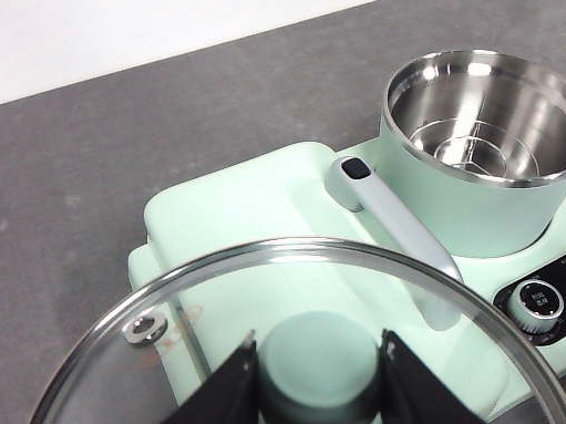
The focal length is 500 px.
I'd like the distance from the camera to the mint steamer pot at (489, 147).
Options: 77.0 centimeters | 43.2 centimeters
43.2 centimeters
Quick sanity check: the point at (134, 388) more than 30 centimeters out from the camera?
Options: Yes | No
No
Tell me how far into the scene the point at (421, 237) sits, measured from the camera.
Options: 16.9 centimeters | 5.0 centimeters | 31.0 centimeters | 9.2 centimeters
31.0 centimeters
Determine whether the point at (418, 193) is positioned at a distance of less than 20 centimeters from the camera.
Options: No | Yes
No
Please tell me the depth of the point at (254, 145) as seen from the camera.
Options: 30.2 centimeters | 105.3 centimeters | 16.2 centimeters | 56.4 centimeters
56.4 centimeters
